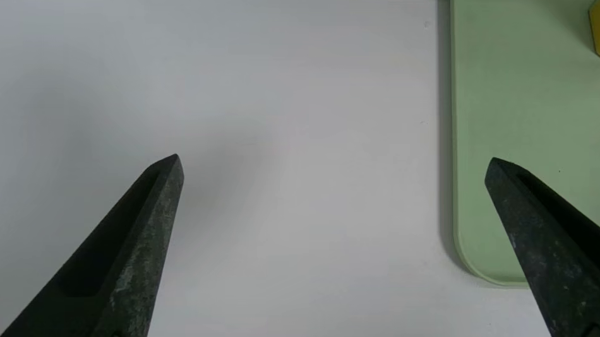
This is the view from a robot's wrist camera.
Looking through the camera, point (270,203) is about 11.3 in away.
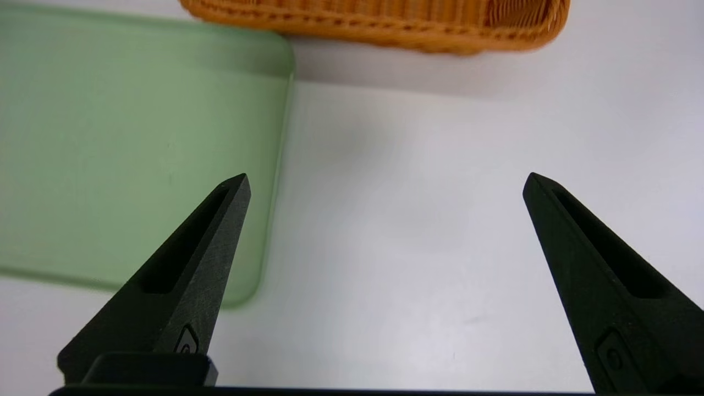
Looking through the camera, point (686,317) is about 2.6 in away.
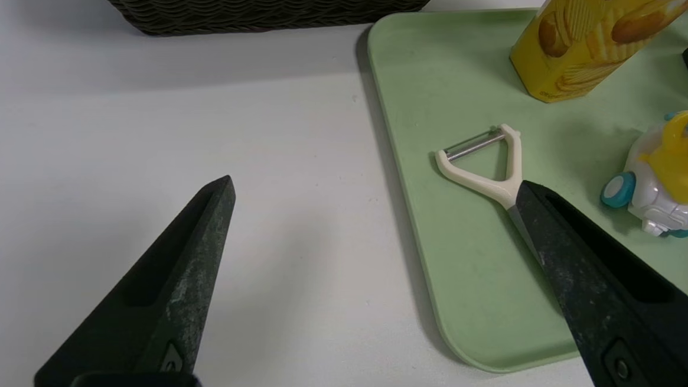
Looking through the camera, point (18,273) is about 8.4 in away.
